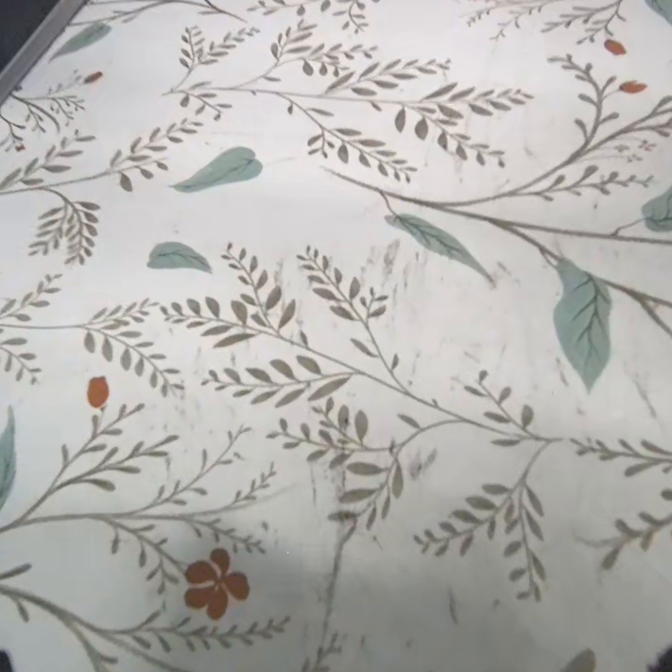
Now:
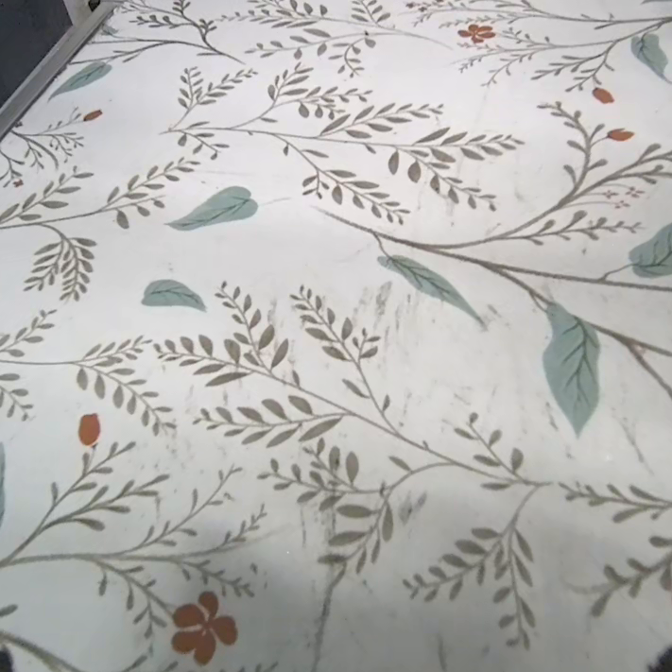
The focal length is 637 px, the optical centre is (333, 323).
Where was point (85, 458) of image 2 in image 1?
[94, 420]
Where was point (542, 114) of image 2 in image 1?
[553, 68]
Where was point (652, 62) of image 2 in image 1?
[666, 12]
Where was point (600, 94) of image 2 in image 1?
[612, 46]
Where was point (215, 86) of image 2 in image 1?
[217, 45]
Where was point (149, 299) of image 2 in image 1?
[155, 261]
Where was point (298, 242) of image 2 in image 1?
[304, 202]
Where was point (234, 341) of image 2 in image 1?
[241, 302]
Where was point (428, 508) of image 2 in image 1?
[438, 464]
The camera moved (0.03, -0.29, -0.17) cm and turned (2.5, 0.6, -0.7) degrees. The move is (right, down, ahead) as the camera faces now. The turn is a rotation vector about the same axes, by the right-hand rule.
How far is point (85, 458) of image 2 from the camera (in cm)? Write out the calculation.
In image 1: (94, 420)
Lens distortion: small, but non-square pixels can throw off triangulation
Depth ≈ 17.4 cm
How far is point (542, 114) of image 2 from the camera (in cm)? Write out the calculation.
In image 1: (553, 68)
Lens distortion: small, but non-square pixels can throw off triangulation
Depth ≈ 24.4 cm
